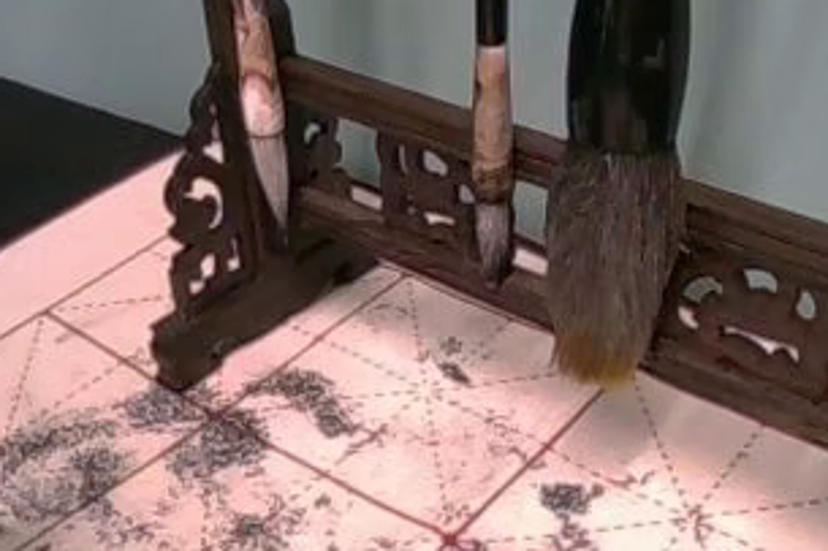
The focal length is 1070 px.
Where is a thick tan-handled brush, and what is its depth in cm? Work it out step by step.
Pixel: (614, 213)
Opposite edges: (575, 9), (686, 13)
Size in the image = √((686 - 575)² + (13 - 9)²) = 111 px
Real size ≈ 2.2 cm
Distance from the camera = focal length × real size / size in the image = 1070 × 2.2 / 111 = 21.2 cm
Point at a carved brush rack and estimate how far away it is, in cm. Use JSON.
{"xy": [777, 278], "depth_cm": 24.3}
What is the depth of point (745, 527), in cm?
29.9
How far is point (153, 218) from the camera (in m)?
0.449
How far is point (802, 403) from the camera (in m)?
0.255
